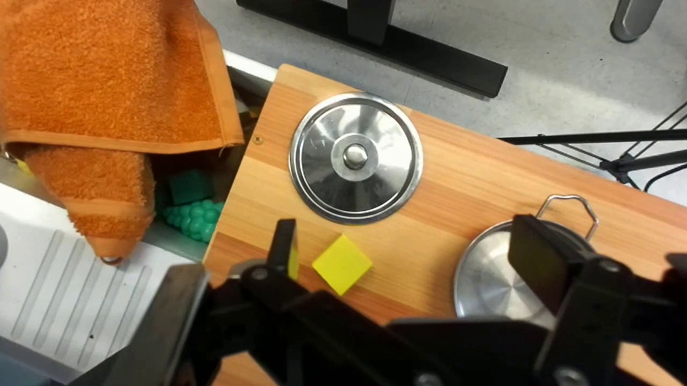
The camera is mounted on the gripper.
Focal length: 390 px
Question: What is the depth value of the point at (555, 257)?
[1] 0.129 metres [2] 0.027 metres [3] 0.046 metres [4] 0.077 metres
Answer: 1

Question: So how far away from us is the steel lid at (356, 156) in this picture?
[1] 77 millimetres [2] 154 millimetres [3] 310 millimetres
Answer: 3

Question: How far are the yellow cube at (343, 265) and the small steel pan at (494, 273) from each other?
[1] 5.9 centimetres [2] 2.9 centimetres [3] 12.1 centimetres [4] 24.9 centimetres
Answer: 3

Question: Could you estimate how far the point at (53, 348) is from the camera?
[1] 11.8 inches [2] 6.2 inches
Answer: 1

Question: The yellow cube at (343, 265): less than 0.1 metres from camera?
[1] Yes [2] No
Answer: 2

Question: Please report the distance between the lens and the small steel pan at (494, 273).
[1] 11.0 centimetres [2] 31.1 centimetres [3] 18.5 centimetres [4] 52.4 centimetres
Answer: 2

